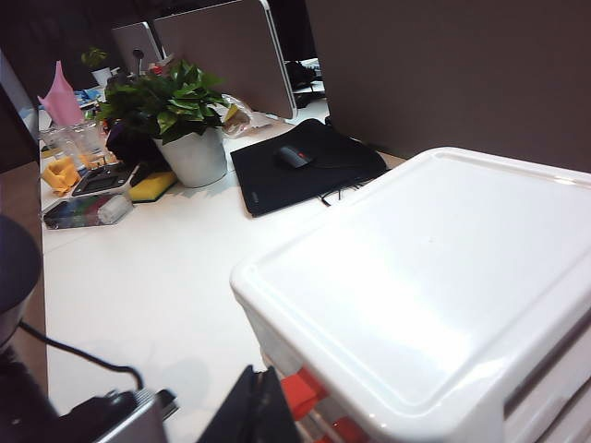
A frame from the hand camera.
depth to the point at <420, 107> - 73cm
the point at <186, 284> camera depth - 67cm
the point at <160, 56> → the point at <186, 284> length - 214cm
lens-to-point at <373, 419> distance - 13cm
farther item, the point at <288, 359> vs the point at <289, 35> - The point at <289, 35>
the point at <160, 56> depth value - 243cm
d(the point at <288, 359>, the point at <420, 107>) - 64cm
